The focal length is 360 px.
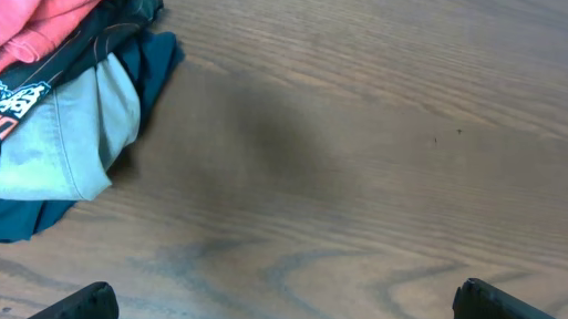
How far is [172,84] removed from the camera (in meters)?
0.402

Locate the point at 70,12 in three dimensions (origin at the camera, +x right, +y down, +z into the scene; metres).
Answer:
(-0.181, -0.124, 0.309)

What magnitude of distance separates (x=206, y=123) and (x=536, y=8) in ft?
1.741

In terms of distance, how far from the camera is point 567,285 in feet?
1.294

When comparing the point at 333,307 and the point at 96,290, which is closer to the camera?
the point at 96,290

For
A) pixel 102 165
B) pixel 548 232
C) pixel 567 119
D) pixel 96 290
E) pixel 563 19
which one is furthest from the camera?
pixel 563 19

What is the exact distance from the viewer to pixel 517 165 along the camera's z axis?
1.446 feet

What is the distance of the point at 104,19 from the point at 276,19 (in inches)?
7.99

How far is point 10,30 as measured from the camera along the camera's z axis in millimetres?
261

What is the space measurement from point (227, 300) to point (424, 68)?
37.1 centimetres

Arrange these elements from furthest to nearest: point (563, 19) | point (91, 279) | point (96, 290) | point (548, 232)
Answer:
1. point (563, 19)
2. point (548, 232)
3. point (91, 279)
4. point (96, 290)

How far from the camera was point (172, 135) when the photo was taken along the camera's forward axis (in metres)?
0.380

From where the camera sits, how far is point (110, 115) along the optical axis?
0.308m

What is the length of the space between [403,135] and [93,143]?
12.82 inches

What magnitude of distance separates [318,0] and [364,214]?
11.34 inches

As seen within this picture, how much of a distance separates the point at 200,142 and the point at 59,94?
13.5 cm

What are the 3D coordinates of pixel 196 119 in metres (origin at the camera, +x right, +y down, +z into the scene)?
(-0.094, -0.043, 0.392)

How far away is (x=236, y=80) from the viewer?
41.7 centimetres

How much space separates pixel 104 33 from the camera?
32.8 cm

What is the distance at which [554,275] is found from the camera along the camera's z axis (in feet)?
1.300

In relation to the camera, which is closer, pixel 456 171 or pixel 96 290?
pixel 96 290

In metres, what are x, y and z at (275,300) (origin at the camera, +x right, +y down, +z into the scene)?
(-0.008, 0.135, 0.338)

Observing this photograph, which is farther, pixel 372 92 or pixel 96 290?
pixel 372 92
